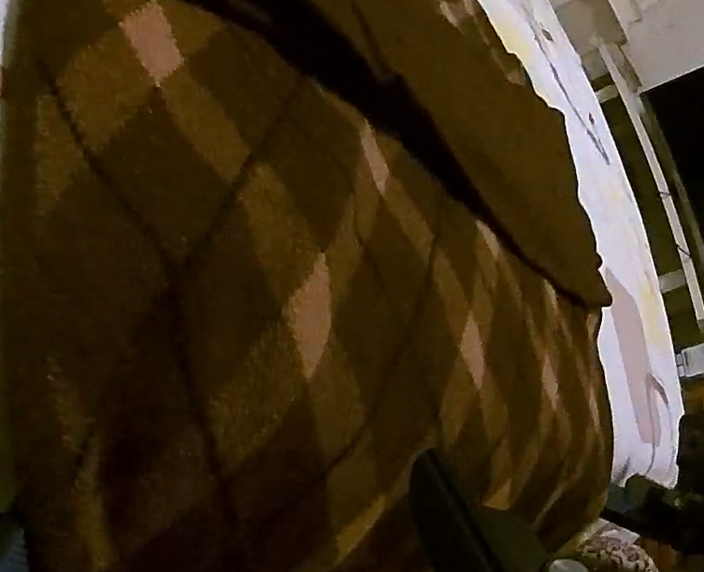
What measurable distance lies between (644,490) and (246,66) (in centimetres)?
34.0

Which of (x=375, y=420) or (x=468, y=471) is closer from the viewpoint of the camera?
(x=375, y=420)

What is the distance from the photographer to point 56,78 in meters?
0.098

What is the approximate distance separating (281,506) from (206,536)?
0.065ft

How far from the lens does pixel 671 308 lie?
1813 mm

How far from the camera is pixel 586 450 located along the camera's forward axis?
0.981 feet

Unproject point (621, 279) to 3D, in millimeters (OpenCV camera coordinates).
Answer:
(308, -9, 599)

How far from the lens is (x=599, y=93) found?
6.966 feet

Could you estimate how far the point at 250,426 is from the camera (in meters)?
0.115

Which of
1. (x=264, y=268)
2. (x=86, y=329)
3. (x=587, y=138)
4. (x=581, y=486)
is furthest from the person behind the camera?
(x=587, y=138)

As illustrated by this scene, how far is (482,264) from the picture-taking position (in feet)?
0.755

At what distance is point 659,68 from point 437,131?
2646 millimetres

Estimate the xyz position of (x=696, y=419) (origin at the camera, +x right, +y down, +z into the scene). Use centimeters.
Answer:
(29.0, 10.3, 40.1)

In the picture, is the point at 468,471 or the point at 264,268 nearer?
the point at 264,268

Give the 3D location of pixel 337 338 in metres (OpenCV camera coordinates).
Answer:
(-0.004, 0.013, 0.140)

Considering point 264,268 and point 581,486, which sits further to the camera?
point 581,486

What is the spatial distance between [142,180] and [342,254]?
0.195ft

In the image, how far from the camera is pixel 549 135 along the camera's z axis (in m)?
0.418

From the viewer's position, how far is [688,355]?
5.766 feet

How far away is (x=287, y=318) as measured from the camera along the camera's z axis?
127 mm

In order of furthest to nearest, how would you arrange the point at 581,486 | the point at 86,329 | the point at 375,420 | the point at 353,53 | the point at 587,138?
the point at 587,138
the point at 581,486
the point at 353,53
the point at 375,420
the point at 86,329

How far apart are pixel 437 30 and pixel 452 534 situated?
0.920 ft

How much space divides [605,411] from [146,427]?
0.338 m
